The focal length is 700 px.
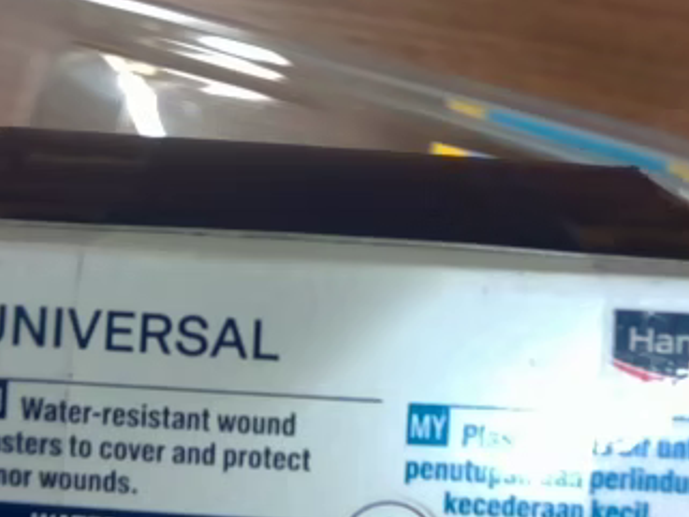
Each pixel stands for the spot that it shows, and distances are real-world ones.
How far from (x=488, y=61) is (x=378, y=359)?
0.228 meters

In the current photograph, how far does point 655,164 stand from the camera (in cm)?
24.9

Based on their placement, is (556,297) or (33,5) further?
(33,5)

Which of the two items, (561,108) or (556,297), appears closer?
(556,297)

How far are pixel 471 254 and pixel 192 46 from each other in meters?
0.264

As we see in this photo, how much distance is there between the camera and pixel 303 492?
5.7cm

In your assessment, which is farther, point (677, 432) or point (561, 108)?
point (561, 108)

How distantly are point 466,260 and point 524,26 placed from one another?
227 millimetres

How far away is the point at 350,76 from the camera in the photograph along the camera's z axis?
0.902 feet

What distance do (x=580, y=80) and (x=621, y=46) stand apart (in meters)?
0.018

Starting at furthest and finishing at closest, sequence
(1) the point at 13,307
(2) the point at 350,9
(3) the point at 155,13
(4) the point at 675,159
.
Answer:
(3) the point at 155,13, (2) the point at 350,9, (4) the point at 675,159, (1) the point at 13,307

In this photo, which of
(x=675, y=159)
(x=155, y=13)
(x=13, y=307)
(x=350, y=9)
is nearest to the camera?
(x=13, y=307)

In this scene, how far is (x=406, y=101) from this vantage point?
0.886 ft

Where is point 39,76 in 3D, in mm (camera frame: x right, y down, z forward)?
(-143, -86, 313)

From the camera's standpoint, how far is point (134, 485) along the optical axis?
0.187 ft

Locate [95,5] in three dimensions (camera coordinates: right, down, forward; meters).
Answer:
(-0.113, -0.115, 0.303)

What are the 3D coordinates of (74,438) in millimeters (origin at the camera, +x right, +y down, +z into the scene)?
(-22, 15, 56)

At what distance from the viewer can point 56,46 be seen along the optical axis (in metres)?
0.310

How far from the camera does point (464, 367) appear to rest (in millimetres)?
55

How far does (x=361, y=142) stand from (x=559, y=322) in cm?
22.7

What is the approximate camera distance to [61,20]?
0.309 metres

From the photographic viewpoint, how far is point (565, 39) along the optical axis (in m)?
0.254

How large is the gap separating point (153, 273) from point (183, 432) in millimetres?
13
